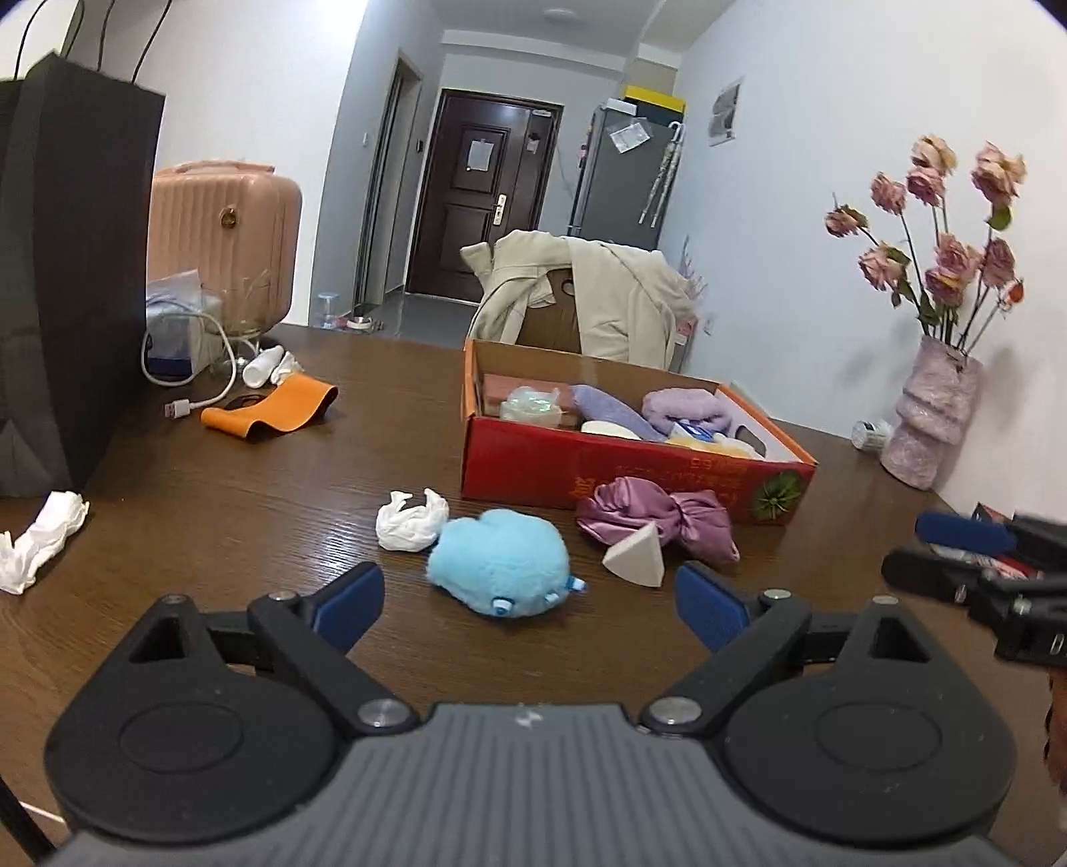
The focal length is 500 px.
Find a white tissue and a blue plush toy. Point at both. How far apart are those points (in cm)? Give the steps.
White tissue: pixel (401, 528), depth ~ 30.6 cm
Blue plush toy: pixel (505, 564), depth ~ 27.3 cm
Difference across the image ~ 6.9 cm
Depth difference = 30.6 - 27.3 = 3.3 cm
Total distance = sqrt(difference across the image**2 + depth difference**2) = sqrt(6.9**2 + 3.3**2) = 7.6 cm
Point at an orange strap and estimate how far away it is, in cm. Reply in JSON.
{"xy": [301, 399], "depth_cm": 44.5}
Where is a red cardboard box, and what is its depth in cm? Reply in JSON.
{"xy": [520, 465], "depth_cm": 38.0}
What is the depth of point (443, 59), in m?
3.613
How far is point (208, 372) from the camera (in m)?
0.490
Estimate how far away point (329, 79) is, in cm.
201.9
